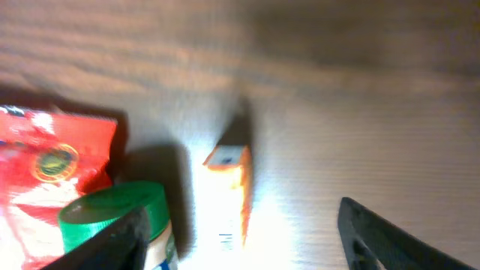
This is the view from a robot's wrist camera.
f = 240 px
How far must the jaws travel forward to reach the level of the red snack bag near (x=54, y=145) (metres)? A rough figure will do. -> Along where the gripper points, the separation between its tips and the red snack bag near (x=54, y=145) is 0.08 m.
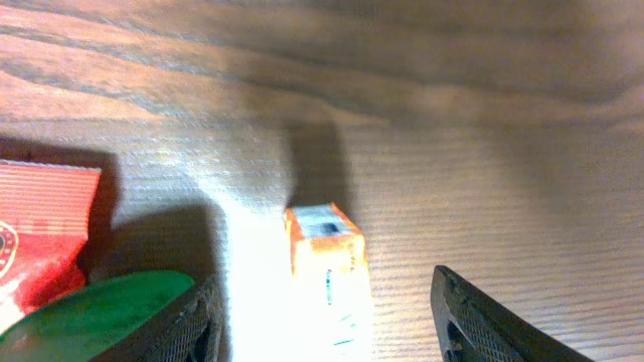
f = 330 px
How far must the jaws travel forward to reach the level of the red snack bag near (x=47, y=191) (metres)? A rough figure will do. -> Along where the gripper points, the separation between its tips and the red snack bag near (x=47, y=191) is 0.04 m.
